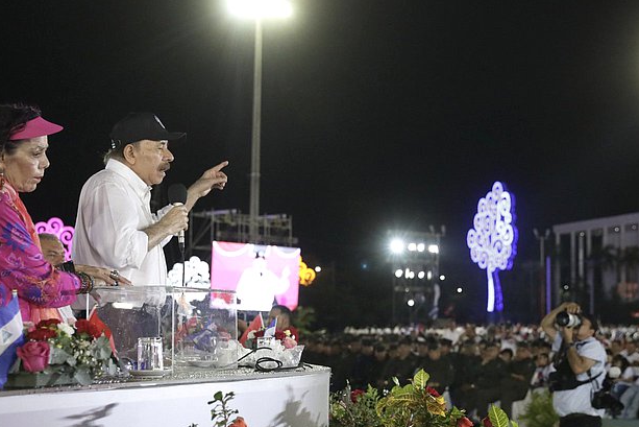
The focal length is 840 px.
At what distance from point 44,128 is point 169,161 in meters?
0.88

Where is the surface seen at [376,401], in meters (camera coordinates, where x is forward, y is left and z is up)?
(3.85, -0.26, -0.86)

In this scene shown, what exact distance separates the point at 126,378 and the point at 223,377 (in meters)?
0.32

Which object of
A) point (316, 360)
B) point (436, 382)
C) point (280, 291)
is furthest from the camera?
point (280, 291)

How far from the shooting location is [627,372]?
1599cm

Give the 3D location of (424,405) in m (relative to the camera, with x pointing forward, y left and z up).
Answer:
(3.38, -0.43, -0.78)

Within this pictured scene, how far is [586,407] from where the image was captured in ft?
24.9

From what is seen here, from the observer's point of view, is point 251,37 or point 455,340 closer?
point 251,37

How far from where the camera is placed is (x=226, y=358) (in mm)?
3192

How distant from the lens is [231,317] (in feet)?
10.9

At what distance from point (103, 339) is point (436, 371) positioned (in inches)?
466

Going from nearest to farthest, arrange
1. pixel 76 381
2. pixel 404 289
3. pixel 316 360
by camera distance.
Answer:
1. pixel 76 381
2. pixel 316 360
3. pixel 404 289

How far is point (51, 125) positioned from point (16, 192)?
0.85 ft

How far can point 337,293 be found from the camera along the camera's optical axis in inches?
2052

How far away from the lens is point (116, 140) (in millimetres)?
3684

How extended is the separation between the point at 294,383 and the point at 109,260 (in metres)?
0.94

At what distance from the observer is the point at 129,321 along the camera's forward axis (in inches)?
114

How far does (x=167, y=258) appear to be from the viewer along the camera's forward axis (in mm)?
4073

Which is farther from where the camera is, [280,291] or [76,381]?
[280,291]

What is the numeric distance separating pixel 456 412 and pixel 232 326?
0.99 metres

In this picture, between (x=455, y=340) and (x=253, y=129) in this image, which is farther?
(x=455, y=340)

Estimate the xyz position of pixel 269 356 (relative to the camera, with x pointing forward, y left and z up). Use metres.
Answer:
(3.28, 0.19, -0.56)

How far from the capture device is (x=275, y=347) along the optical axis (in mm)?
3313
